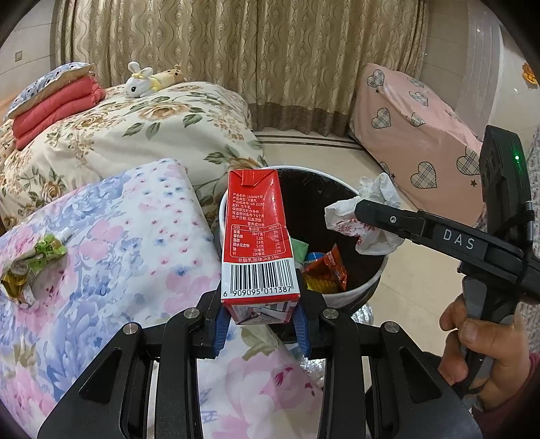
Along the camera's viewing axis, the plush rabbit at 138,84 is 68.9 cm out.
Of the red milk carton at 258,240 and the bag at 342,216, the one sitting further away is the bag.
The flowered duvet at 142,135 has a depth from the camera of 53.7 cm.
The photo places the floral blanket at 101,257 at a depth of 19.9 cm.
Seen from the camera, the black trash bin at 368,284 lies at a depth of 16.8 cm.
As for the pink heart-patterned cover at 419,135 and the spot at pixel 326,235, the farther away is the pink heart-patterned cover at 419,135.
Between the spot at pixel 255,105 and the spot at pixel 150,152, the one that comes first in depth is the spot at pixel 150,152.
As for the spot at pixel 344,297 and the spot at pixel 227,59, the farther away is the spot at pixel 227,59.
